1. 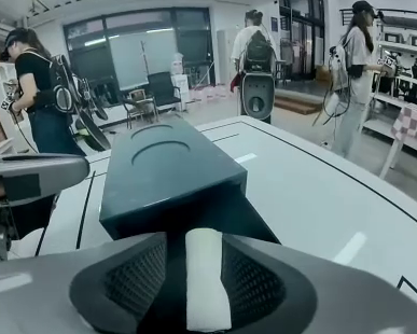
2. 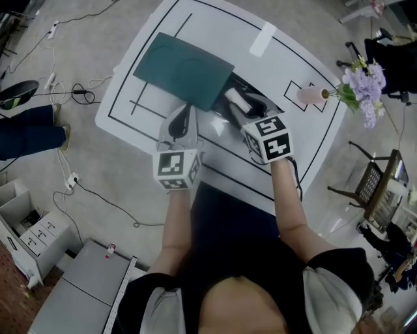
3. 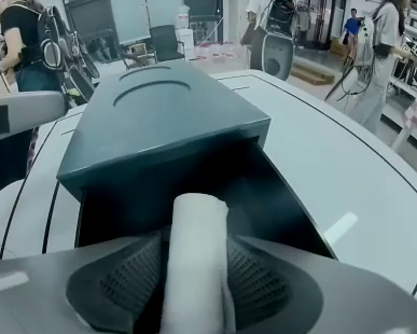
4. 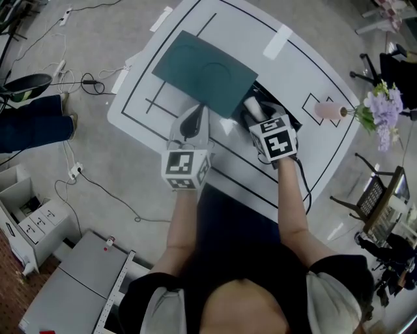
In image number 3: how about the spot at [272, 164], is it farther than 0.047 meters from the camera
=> yes
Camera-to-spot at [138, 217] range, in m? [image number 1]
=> ~0.132 meters
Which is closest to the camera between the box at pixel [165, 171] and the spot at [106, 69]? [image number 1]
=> the box at pixel [165, 171]
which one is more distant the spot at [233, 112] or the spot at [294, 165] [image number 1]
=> the spot at [233, 112]
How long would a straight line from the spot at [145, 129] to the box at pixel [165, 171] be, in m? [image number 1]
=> ~0.162 meters
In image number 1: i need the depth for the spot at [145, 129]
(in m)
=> ~0.297 meters
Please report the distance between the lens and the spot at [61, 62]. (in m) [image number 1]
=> ~0.741 meters
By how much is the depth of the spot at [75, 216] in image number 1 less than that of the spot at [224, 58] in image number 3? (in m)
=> 3.162 meters
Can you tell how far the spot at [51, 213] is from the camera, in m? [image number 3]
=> ~0.129 meters
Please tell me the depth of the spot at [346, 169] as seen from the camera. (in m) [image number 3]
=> ~0.166 meters
